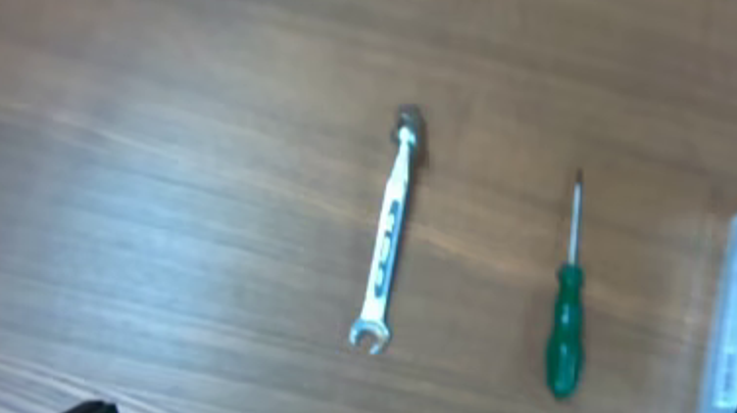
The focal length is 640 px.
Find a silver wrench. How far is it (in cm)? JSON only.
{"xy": [371, 325], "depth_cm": 34.8}
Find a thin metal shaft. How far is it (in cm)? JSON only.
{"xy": [575, 224], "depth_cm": 38.3}
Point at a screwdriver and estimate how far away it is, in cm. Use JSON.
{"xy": [567, 316], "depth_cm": 35.7}
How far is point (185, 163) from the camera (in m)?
0.362
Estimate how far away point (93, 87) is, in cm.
36.6
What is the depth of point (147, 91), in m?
0.370
